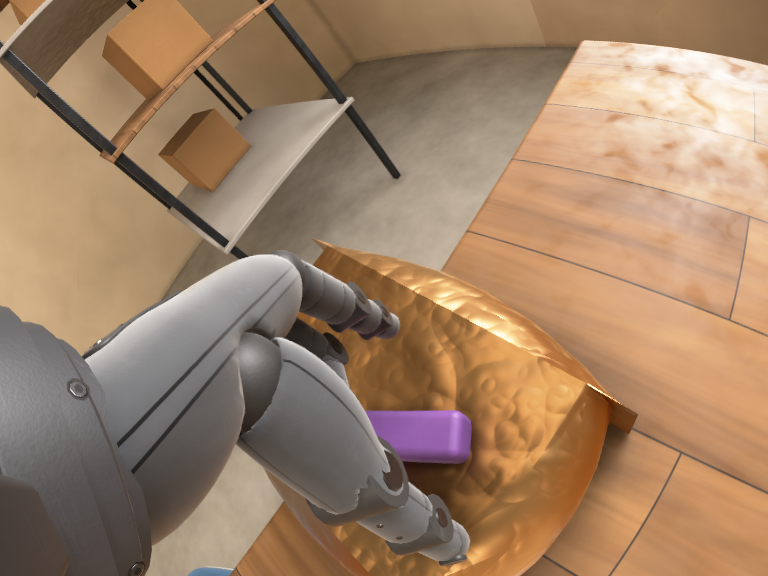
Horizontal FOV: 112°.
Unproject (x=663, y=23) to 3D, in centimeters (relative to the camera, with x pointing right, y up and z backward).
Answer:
(124.9, 118.2, -114.5)

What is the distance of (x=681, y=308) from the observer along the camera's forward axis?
20.2cm

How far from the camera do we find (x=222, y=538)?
46.76 inches

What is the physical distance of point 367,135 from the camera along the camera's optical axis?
1512mm

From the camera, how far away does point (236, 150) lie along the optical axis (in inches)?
63.20

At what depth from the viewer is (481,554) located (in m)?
0.149

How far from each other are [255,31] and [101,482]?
9.597ft

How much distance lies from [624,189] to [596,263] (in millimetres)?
75

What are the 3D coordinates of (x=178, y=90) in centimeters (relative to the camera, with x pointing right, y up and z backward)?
(-129.8, 124.7, -201.8)

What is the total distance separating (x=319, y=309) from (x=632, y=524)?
0.205 m

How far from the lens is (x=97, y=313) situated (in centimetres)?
209.3

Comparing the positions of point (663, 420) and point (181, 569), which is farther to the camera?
point (181, 569)

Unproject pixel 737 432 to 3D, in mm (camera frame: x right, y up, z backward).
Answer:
(203, -83, -148)

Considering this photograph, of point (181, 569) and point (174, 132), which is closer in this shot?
point (181, 569)

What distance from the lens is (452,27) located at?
6.480ft

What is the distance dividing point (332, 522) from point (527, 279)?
22.6 cm

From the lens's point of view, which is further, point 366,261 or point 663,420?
point 366,261

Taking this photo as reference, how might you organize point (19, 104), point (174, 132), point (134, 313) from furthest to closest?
point (134, 313)
point (174, 132)
point (19, 104)

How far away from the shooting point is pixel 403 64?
7.757 ft

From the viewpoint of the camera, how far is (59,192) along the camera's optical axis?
171.0 centimetres

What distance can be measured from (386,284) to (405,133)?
1803 mm

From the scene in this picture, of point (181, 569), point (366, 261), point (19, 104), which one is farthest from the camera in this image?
point (19, 104)

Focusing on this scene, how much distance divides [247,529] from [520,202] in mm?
1404
